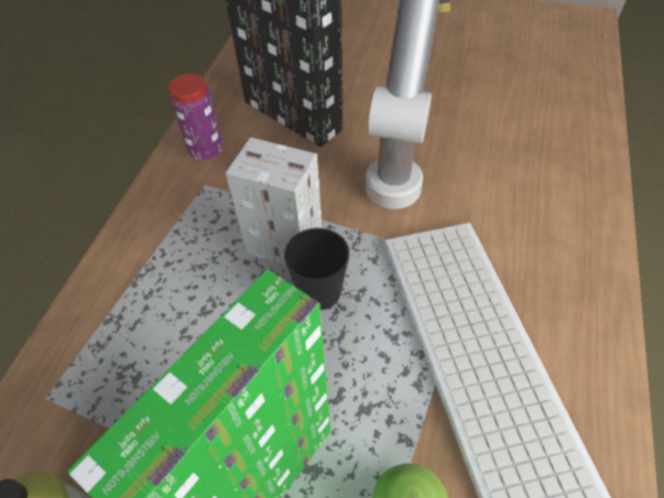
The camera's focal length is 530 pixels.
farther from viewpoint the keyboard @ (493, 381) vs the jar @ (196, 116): the jar
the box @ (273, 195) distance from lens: 0.642 m
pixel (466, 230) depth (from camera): 0.765 m
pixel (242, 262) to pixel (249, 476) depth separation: 0.317 m
